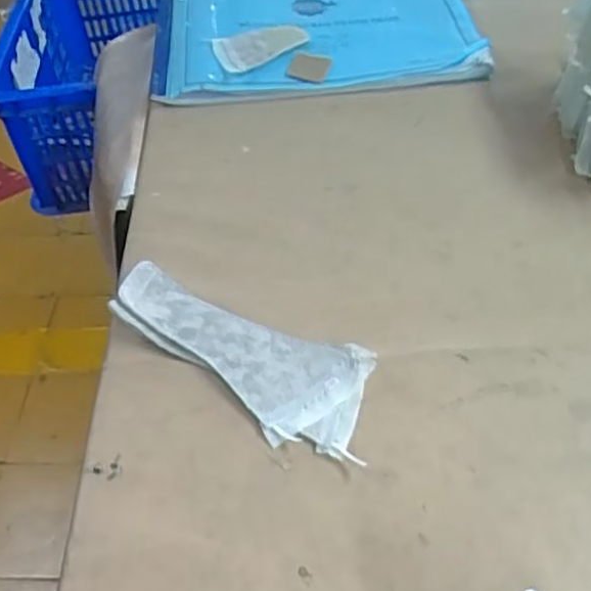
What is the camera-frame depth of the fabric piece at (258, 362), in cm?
40.9
